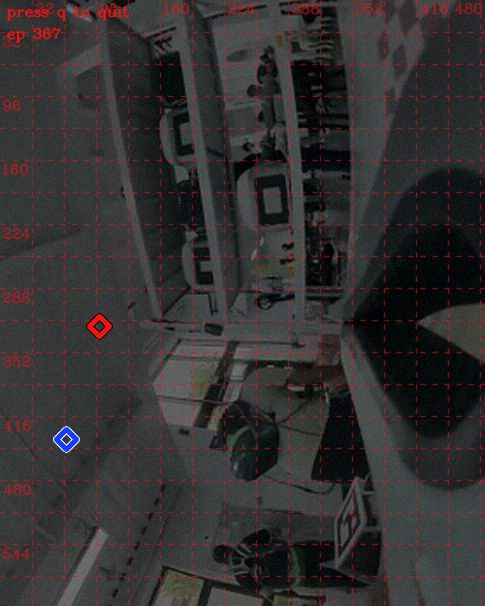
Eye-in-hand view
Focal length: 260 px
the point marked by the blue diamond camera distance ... 1.97 m.
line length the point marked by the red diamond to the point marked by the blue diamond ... 1.20 m.
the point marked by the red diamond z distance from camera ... 2.52 m.
